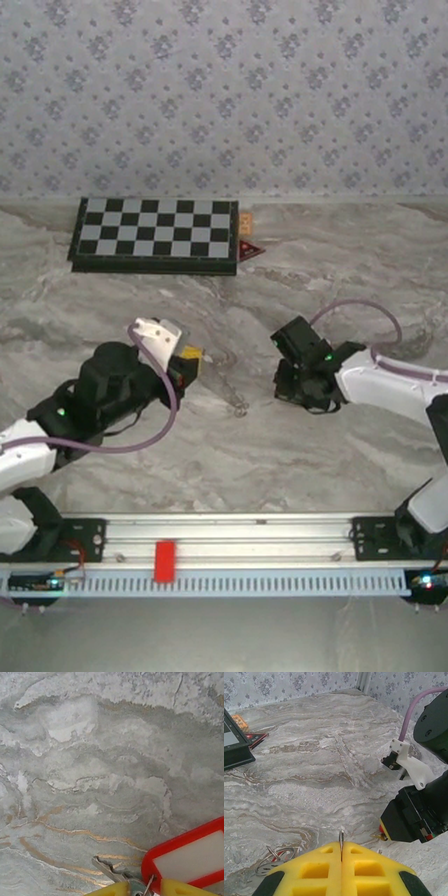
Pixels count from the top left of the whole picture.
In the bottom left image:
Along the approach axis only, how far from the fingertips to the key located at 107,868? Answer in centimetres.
1.6cm
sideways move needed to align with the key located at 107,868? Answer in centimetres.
1.6cm left
